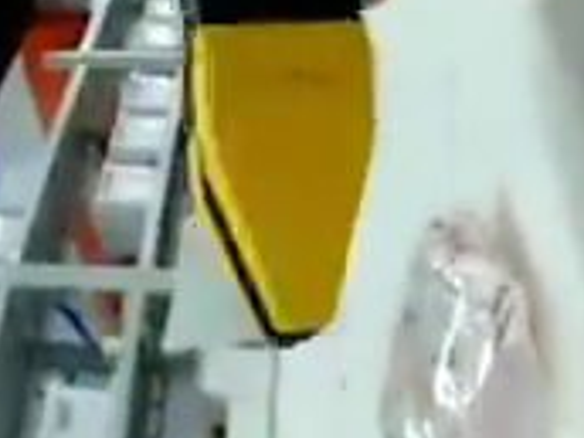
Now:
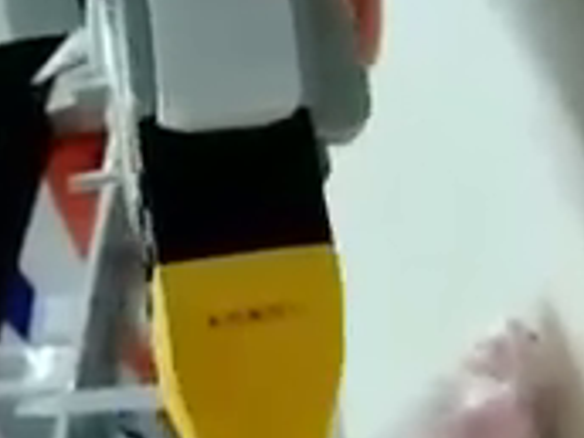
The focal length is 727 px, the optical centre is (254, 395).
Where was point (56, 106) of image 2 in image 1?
out of view
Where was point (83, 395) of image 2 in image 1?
[26, 267]
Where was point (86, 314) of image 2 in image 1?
[41, 188]
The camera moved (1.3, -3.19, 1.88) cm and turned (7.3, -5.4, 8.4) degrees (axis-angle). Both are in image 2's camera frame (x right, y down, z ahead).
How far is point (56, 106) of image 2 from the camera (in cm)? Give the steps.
Same point in image 1: out of view, so can't triangulate
Depth ≈ 502.9 cm
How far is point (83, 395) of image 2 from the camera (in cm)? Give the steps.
Same point in image 1: (26, 267)
Lens distortion: too large to triangulate
Depth ≈ 326.1 cm
